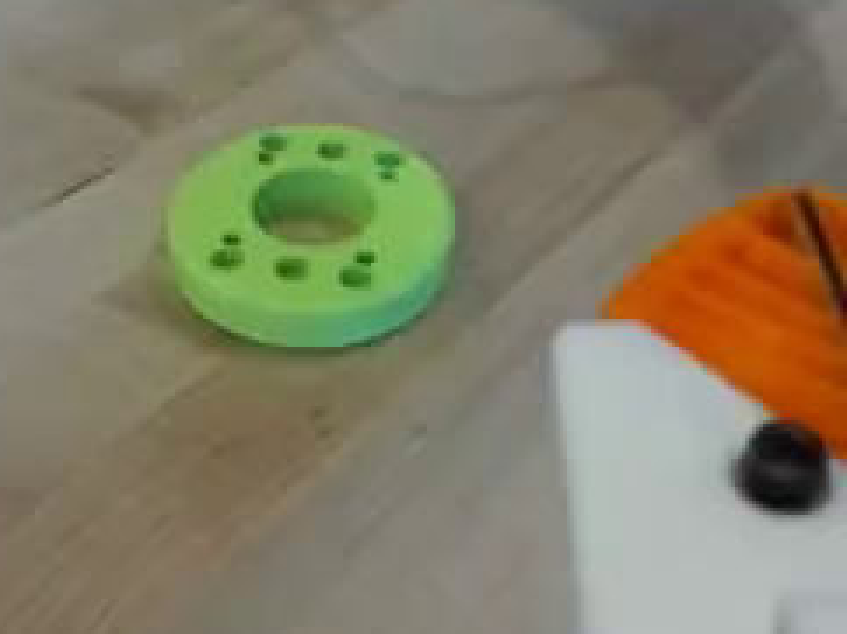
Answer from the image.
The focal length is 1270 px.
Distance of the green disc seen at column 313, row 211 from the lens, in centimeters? 41.6
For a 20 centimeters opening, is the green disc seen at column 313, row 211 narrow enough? yes
